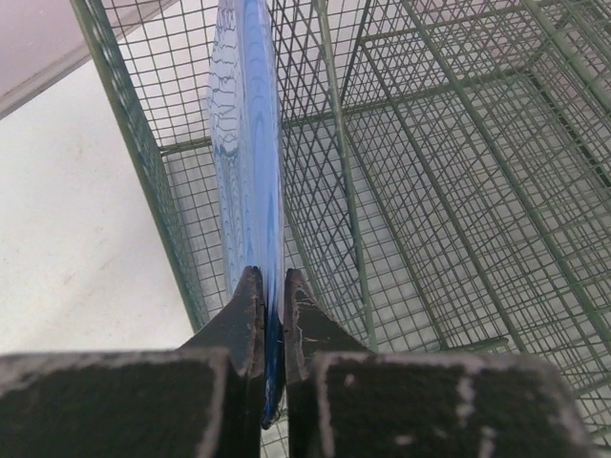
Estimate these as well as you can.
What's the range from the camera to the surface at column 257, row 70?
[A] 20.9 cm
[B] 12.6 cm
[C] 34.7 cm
[B] 12.6 cm

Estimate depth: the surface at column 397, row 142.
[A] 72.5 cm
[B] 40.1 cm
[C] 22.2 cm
[B] 40.1 cm

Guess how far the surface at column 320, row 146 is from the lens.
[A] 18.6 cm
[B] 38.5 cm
[B] 38.5 cm

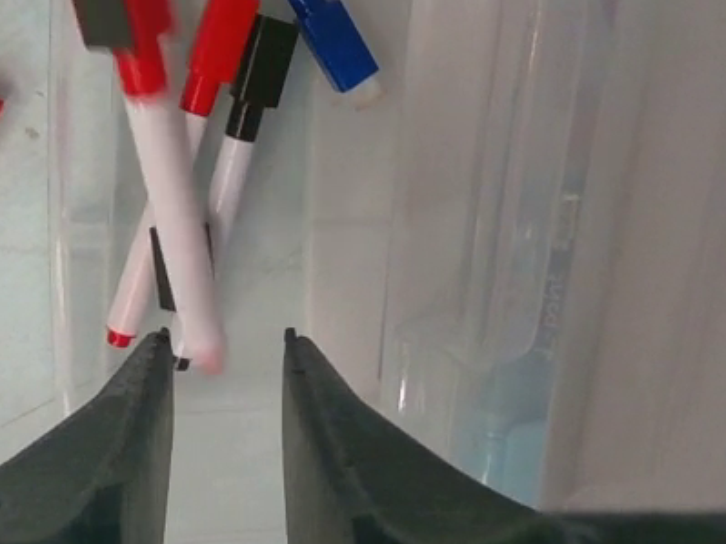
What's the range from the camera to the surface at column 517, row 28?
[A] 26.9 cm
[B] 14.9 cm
[B] 14.9 cm

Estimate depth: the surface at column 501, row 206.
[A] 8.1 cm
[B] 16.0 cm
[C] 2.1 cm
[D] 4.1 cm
[B] 16.0 cm

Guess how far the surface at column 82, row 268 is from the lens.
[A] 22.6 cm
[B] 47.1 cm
[A] 22.6 cm

